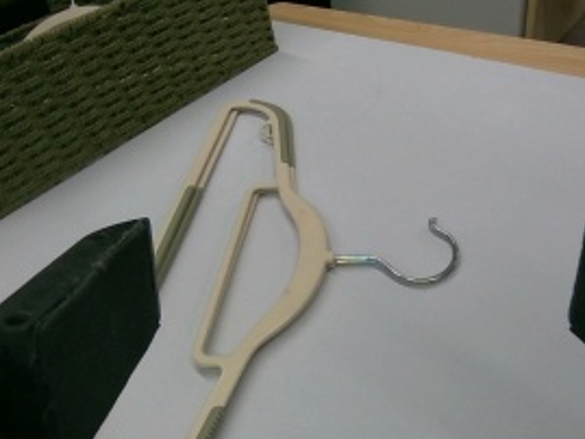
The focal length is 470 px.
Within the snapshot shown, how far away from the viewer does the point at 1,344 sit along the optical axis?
6.1 centimetres

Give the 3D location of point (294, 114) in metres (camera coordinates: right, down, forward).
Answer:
(0.003, -0.101, 0.451)

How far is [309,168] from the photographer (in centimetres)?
38.4

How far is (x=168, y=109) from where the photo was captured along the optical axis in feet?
1.616

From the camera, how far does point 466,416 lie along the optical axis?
0.723ft

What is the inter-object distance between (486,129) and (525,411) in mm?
231

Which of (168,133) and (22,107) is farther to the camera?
(168,133)

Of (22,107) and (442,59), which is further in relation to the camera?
(442,59)

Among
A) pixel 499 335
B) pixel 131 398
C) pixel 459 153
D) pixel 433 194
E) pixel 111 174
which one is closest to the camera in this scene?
pixel 499 335

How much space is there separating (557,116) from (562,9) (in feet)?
4.864

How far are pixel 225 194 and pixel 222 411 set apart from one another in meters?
0.182

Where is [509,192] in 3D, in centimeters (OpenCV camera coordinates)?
(15.0, -1.9, 31.7)

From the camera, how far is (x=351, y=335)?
265mm

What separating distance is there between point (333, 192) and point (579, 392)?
0.667 feet

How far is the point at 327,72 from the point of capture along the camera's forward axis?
1.634ft

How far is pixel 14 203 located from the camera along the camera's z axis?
42.5 cm

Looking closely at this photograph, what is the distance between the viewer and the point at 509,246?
284 millimetres

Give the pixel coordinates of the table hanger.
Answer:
(281,242)
